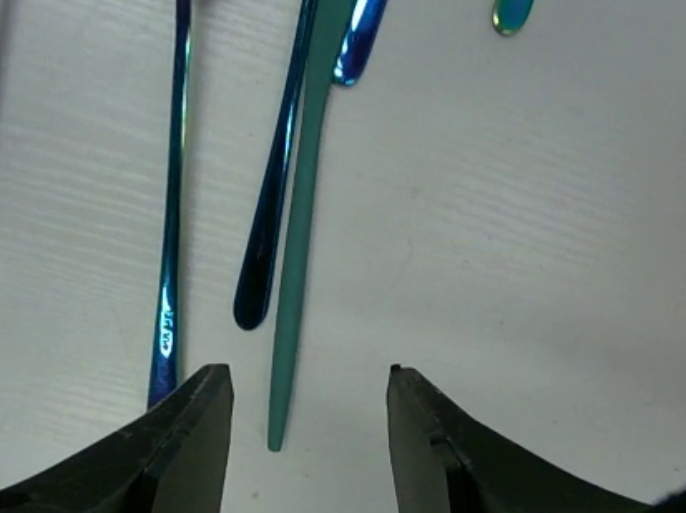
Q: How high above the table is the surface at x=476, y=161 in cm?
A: 0.0
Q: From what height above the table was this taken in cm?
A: 21.8
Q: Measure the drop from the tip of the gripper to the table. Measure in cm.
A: 7.6
